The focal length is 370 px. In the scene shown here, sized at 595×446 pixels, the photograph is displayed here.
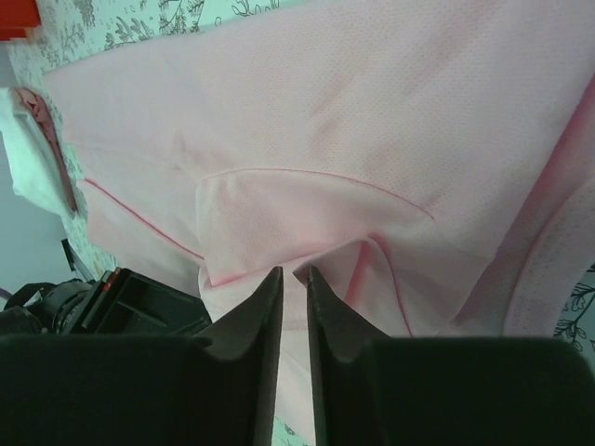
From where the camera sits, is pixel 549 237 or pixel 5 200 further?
pixel 5 200

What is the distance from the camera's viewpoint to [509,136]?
0.333 feet

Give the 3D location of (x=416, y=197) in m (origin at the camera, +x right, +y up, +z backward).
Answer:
(0.041, 0.010, -0.128)

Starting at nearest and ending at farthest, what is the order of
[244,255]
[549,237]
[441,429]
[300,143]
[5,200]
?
[441,429] → [549,237] → [300,143] → [244,255] → [5,200]

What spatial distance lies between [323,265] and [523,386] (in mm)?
125

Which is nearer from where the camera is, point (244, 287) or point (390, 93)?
point (390, 93)

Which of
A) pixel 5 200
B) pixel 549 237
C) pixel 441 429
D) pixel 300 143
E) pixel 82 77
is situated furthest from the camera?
pixel 5 200

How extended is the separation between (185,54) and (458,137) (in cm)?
16.9

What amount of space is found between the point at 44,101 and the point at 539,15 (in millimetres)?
695

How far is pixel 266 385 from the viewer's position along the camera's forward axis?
0.261ft

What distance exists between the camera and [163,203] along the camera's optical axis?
32.8 centimetres

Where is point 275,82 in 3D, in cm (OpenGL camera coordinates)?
(-1.0, 6.2, -15.7)

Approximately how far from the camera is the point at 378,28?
0.387 ft

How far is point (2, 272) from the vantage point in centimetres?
85.7

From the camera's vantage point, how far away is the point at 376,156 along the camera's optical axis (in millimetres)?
134

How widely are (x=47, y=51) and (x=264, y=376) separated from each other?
0.565 metres

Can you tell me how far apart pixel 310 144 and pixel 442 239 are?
0.066 metres

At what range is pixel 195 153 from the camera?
0.796 ft

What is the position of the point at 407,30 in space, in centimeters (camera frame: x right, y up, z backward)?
(3.4, 6.1, -11.2)

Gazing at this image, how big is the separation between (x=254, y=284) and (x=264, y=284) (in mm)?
78

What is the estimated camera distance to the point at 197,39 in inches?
7.72

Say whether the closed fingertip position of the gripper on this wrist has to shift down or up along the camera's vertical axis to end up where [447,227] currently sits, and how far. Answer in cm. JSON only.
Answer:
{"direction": "up", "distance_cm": 1.9}

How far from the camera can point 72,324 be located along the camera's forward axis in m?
0.261

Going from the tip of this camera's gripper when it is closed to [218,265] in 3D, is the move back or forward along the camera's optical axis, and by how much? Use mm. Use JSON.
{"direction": "forward", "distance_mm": 65}

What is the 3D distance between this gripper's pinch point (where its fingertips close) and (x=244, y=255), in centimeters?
6.0

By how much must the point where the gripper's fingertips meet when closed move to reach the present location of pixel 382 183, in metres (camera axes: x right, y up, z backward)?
(0.033, 0.035, 0.014)

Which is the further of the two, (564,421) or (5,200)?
(5,200)
